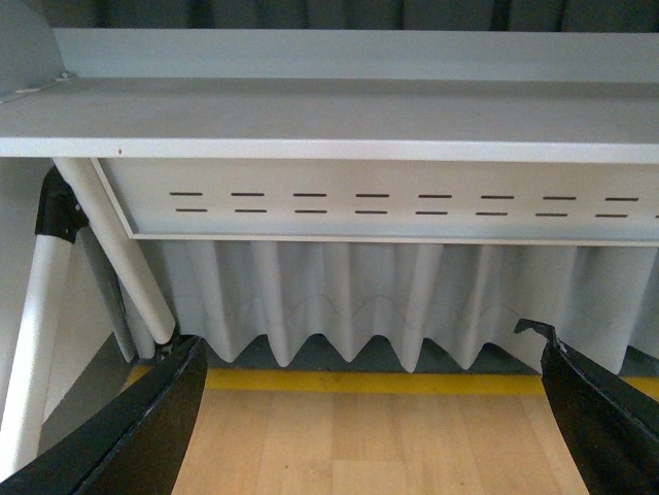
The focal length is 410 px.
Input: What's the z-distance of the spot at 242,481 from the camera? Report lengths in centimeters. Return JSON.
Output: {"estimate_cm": 64.1}
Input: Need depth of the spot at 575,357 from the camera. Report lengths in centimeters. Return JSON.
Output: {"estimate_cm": 8.6}
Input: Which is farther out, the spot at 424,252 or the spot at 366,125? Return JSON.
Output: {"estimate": "spot at 424,252"}
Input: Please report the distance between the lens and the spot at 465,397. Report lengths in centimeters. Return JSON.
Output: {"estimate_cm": 76.9}
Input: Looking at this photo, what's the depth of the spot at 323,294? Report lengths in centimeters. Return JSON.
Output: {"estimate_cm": 78.1}
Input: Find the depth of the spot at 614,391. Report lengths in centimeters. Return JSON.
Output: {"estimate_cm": 7.6}
